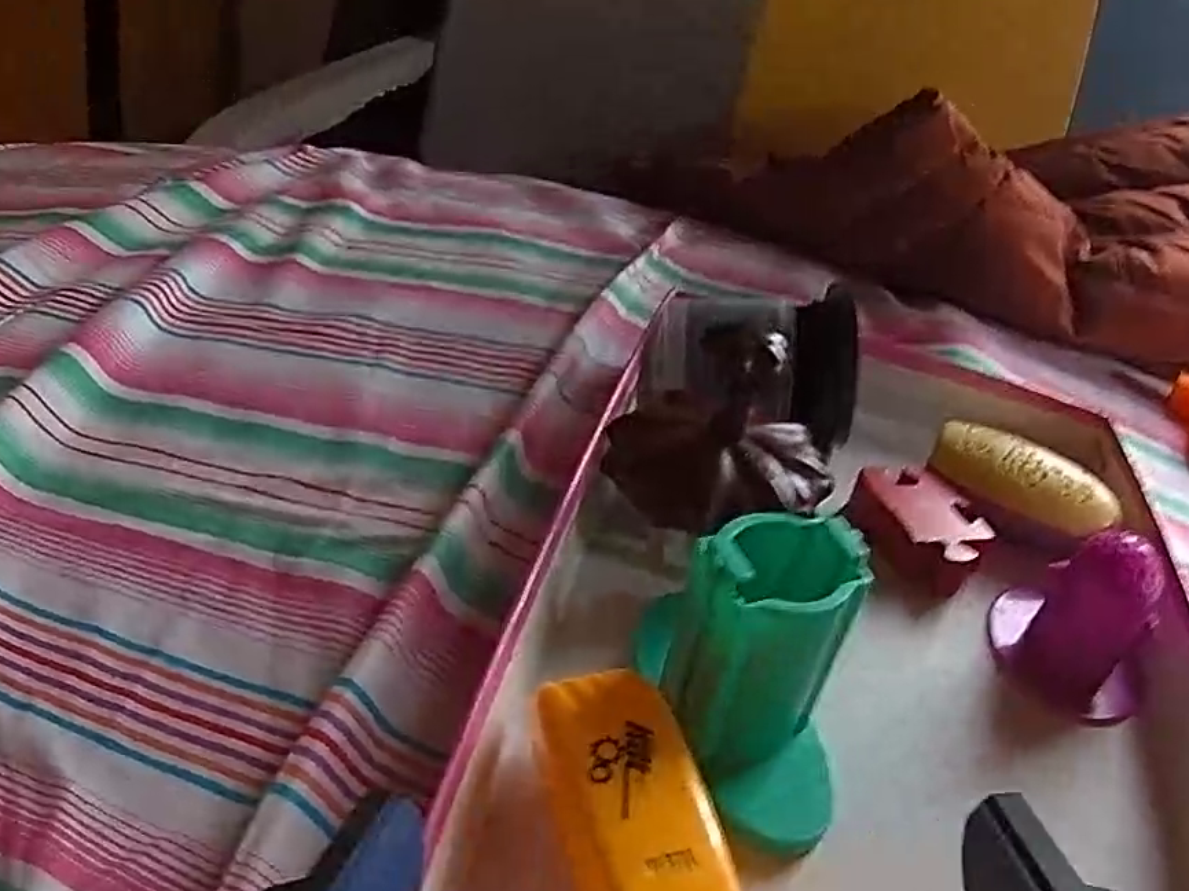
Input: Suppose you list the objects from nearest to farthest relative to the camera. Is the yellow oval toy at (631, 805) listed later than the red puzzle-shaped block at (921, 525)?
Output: No.
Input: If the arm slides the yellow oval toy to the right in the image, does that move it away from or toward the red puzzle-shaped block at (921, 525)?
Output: Toward.
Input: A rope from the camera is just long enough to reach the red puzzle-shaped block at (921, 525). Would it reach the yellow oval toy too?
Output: Yes.
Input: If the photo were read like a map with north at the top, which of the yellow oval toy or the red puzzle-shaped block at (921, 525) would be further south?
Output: The yellow oval toy.
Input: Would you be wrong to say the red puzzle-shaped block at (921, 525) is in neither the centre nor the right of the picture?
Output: Yes.
